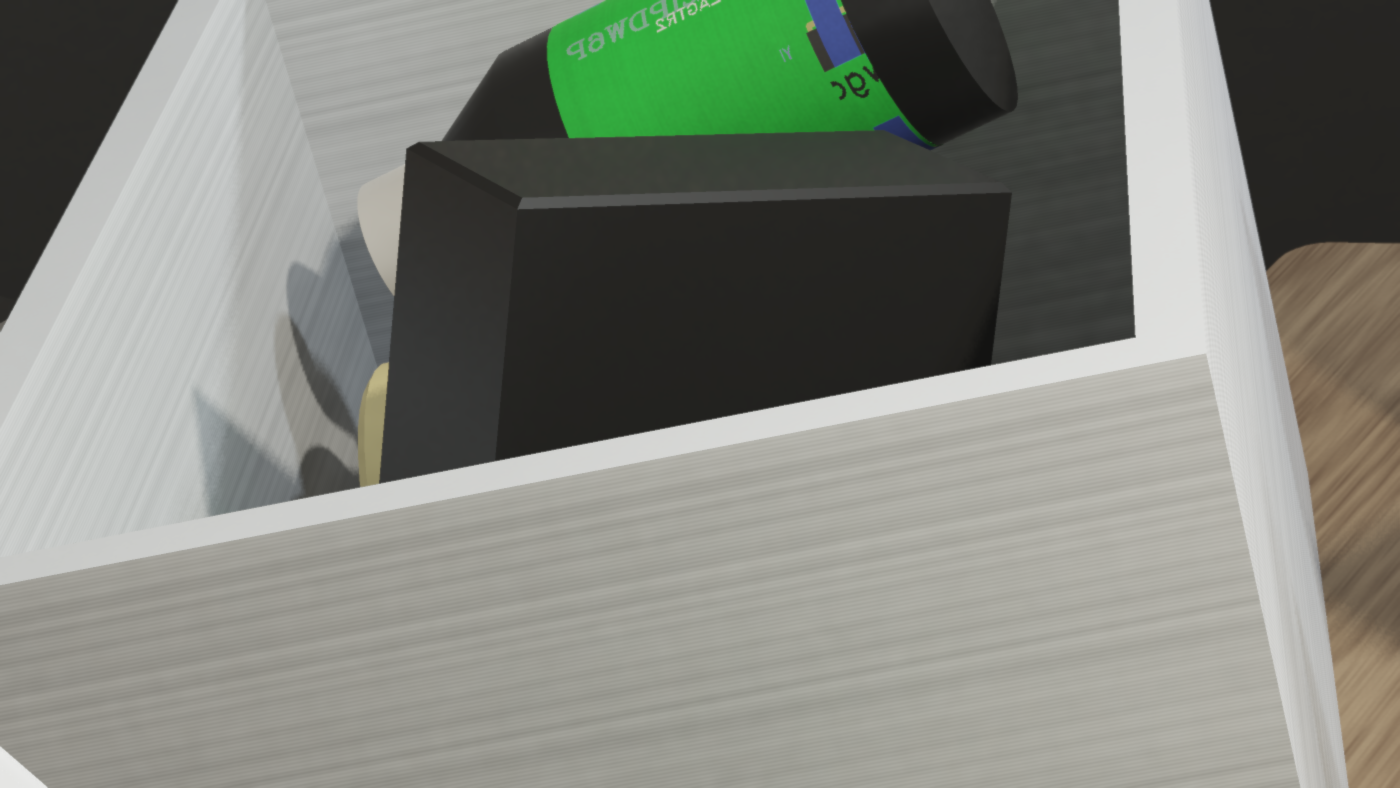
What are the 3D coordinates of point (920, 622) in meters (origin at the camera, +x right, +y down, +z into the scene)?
(0.031, 0.033, 0.605)

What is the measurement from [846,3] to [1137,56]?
9.4 cm

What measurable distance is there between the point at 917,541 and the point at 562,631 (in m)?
0.05

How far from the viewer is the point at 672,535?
0.60 meters

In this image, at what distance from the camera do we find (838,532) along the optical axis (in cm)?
59.9

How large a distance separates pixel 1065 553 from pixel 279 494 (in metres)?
0.26

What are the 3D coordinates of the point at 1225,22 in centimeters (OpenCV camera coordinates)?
(40.6, -28.7, 327.0)

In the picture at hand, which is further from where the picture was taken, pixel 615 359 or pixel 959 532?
pixel 615 359

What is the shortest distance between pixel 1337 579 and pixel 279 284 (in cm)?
22.6

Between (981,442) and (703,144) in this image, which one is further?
(703,144)

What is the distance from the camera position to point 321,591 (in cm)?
60.9

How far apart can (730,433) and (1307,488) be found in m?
0.33

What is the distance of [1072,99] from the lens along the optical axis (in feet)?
2.88

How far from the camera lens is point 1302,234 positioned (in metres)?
2.87

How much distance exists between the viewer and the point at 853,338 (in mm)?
708

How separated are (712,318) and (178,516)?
11.7 cm

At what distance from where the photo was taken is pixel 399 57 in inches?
34.86

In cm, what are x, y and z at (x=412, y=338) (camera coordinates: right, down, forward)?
(-4.8, -0.9, 70.4)

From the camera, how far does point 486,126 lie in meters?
0.80

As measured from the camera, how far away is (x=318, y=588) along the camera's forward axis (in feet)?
2.00
